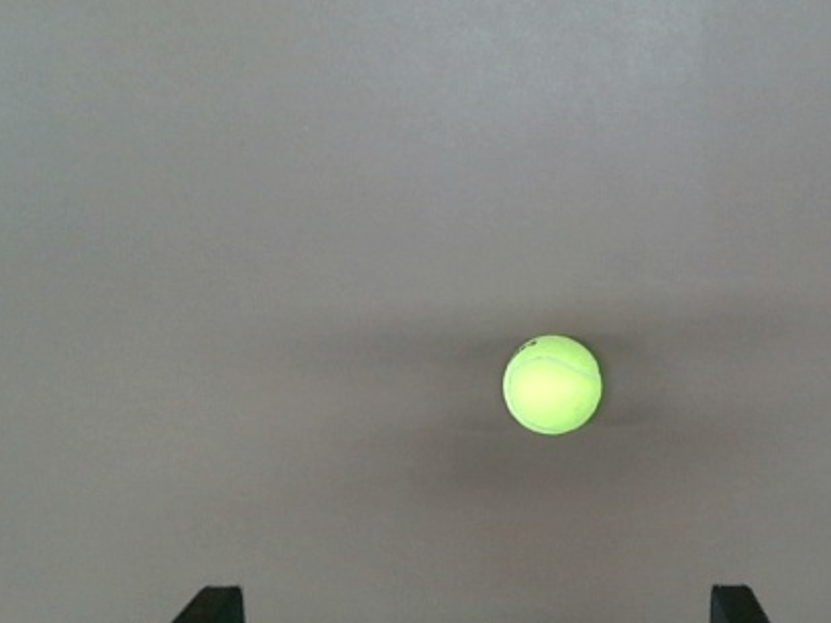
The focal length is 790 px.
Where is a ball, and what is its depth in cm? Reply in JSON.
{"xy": [552, 371], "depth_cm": 50.5}
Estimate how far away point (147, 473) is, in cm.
59.1
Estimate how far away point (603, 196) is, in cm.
53.0
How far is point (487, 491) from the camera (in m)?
0.580
